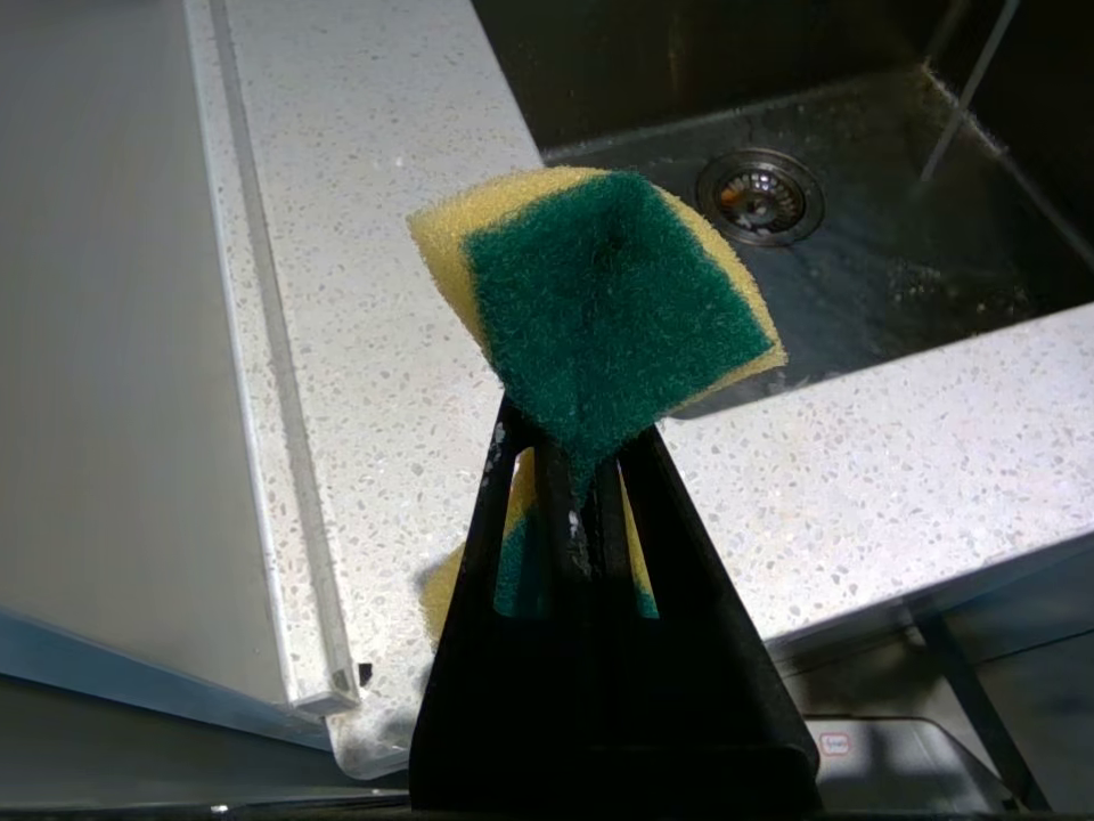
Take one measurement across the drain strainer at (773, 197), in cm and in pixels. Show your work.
Actual size ~ 11.9 cm
Edge pixels: (696, 197), (822, 197)
Apparent size = 822 - 696 = 126 px
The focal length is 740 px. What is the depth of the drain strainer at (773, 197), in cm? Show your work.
Distance from the camera = focal length * actual size / apparent size = 740 * 11.9 / 126 = 69.9 cm
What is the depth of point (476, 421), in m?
0.30
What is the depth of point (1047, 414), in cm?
28.9
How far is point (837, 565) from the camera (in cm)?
26.5
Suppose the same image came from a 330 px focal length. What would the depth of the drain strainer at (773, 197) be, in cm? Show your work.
Distance from the camera = focal length * actual size / apparent size = 330 * 11.9 / 126 = 31.2 cm
